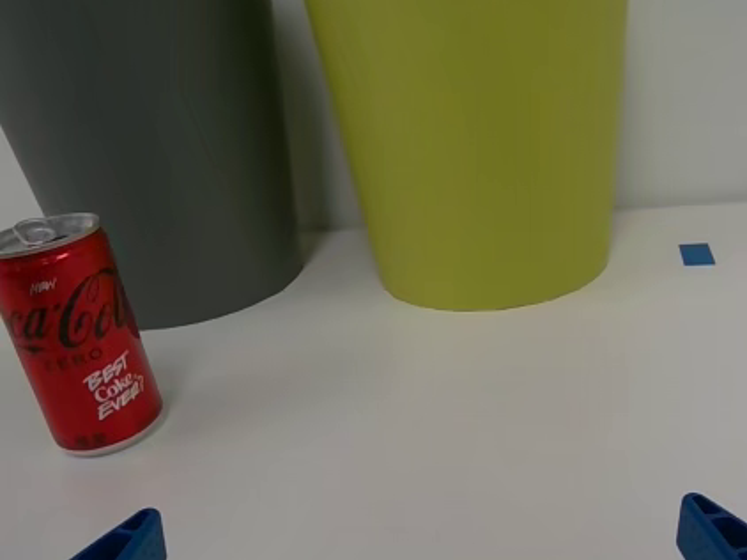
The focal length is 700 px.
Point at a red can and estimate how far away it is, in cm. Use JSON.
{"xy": [80, 334], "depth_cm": 30.1}
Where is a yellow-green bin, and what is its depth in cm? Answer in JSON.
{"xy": [480, 73], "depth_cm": 34.7}
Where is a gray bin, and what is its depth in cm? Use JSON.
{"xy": [161, 107], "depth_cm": 39.2}
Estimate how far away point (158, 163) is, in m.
0.406
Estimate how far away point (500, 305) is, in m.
0.413
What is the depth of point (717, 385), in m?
0.316
